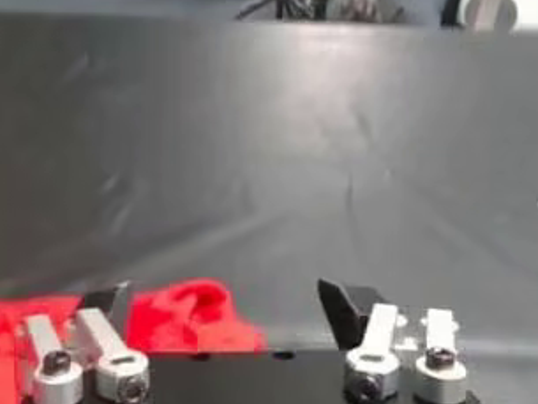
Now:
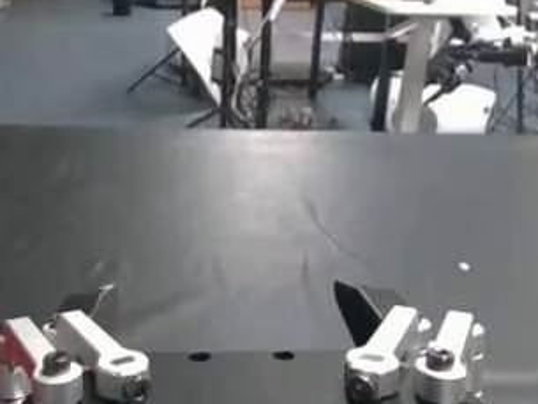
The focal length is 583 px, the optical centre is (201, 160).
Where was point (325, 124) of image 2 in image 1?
[390, 15]
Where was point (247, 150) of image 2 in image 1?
[296, 49]
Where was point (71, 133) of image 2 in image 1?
[98, 23]
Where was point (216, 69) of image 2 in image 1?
out of view
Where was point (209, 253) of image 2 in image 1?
[239, 172]
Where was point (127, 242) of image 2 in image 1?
[147, 156]
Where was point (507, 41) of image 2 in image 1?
out of view
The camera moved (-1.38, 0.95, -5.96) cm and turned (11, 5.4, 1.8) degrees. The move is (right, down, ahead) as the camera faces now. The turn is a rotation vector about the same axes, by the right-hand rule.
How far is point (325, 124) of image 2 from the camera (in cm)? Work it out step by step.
Same point in image 1: (390, 15)
Lens distortion: small
Without the rotation = (390, 15) rotated by (-11, -5.4, -1.8) degrees = (324, 127)
Parallax in y = 127 - 124 = 3 px, too small to triangulate
Depth by eye ≈ 299.9 cm
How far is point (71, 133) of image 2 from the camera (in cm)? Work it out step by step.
Same point in image 1: (98, 23)
Lens distortion: small
Without the rotation = (98, 23) rotated by (-11, -5.4, -1.8) degrees = (41, 140)
Parallax in x = 41 - 71 = -30 px
Pixels from centre = 41 - 201 = -160 px
Depth = (focal length × move right - pixels from centre × move ahead) / parallax = (583 × (-1.38) - (-160) × (-5.96)) / (-30) = (-804.54 - 953.6) / (-30) = -1758.14 / (-30) = 58.6 cm
